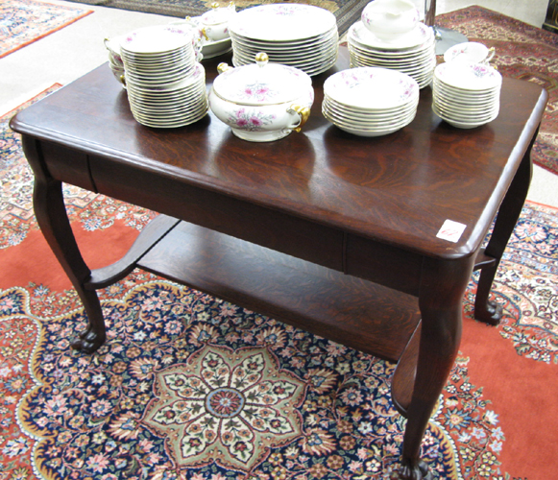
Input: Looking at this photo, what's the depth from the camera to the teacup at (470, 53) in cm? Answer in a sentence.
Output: In camera coordinates, the teacup at (470, 53) has a depth of 181 cm.
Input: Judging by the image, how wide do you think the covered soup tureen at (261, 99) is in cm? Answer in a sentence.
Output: To fit around the covered soup tureen at (261, 99), the fingers should spread 20 cm.
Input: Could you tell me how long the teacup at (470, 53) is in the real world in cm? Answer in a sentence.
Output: A ruler laid along the teacup at (470, 53) would read about 11 cm.
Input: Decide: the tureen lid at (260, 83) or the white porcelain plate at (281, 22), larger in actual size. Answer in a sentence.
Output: Judging true size, the larger of the tureen lid at (260, 83) and the white porcelain plate at (281, 22) is the white porcelain plate.
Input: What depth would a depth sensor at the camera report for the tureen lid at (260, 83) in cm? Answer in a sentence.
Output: The distance between the lens and the tureen lid at (260, 83) is 162 cm.
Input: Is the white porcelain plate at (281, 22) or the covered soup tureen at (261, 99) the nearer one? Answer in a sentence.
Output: Comparing the white porcelain plate at (281, 22) and the covered soup tureen at (261, 99), the smaller distance from the camera belongs to the covered soup tureen.
